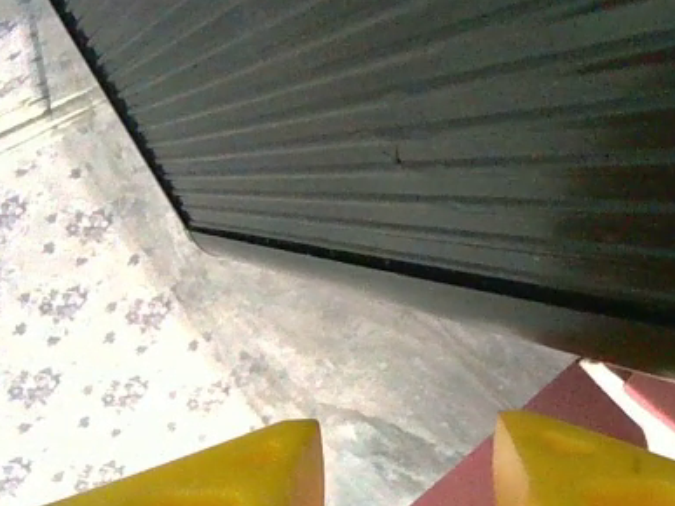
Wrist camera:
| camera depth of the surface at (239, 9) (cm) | 10 |
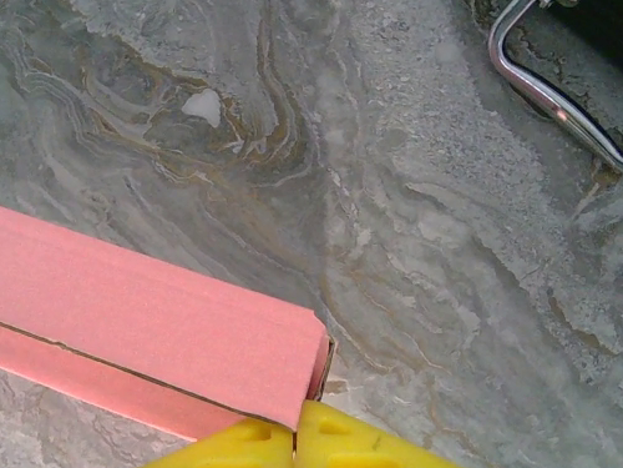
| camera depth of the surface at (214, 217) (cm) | 24 |
